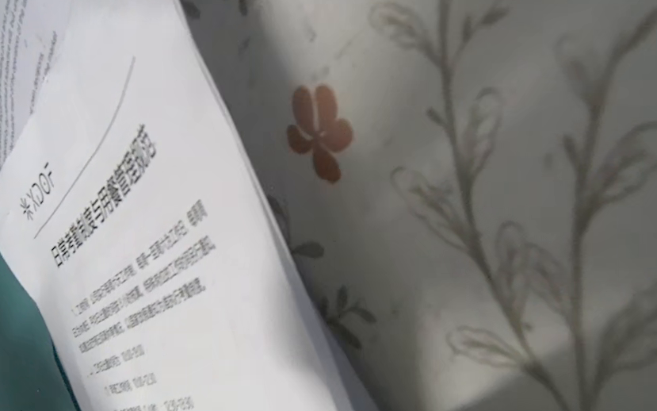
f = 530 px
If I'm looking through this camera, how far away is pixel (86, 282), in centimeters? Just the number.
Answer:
19.5
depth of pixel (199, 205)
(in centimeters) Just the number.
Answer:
12.8
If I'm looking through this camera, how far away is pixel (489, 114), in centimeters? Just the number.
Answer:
7.7
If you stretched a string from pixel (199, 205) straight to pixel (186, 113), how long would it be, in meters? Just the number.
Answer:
0.021
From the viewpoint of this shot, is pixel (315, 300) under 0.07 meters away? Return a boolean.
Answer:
False
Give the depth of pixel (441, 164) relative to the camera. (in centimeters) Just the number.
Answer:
8.4
